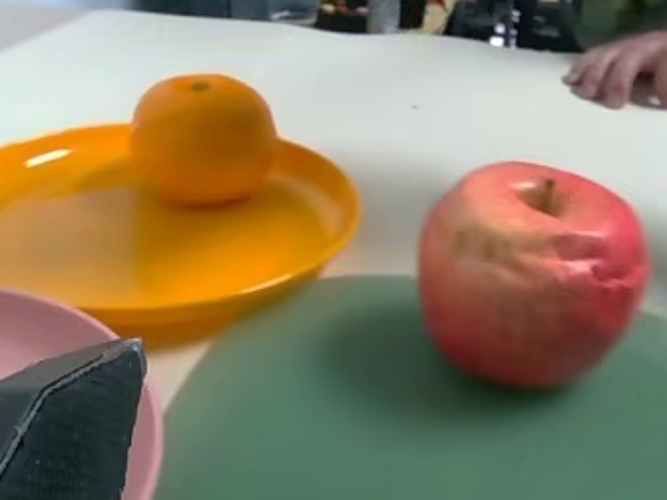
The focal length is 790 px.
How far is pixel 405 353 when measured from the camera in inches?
11.48

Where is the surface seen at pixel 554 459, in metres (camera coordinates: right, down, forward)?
(0.069, 0.065, 0.240)

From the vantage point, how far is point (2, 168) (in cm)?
40.4

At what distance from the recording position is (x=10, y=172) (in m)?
0.407

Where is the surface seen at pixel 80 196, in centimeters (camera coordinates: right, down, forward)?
(-13.0, -2.7, 40.9)

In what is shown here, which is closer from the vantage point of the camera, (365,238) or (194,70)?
(365,238)

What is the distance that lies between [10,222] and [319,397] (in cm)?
19.8

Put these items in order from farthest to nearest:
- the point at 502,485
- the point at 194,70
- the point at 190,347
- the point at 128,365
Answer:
the point at 194,70 → the point at 190,347 → the point at 502,485 → the point at 128,365

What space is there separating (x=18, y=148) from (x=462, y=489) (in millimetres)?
301

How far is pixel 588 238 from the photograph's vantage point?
0.820ft

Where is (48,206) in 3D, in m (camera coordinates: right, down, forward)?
(-0.143, -0.022, 0.399)

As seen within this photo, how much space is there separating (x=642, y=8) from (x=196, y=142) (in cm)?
49.1

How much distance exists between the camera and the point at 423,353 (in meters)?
0.291

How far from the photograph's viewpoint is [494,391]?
0.882 feet

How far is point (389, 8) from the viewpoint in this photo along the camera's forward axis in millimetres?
1309

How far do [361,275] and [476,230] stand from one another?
98 mm

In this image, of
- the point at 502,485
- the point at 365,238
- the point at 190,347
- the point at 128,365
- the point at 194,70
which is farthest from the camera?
the point at 194,70

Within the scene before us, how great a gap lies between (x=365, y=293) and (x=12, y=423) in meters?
0.266

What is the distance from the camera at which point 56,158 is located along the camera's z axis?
0.428 m

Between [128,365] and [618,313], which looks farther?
[618,313]

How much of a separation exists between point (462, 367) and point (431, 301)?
27mm

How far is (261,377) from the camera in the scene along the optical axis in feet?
0.913

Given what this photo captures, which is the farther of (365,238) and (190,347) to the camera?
(365,238)
